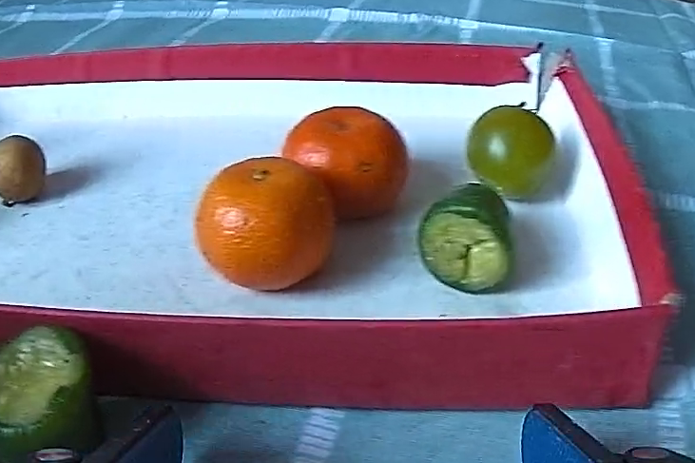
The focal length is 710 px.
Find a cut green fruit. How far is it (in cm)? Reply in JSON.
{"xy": [463, 233], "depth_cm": 21.1}
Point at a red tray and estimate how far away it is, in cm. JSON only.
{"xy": [241, 353], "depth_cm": 16.9}
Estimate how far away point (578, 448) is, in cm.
10.6
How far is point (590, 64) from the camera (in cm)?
40.7
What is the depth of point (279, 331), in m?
0.164
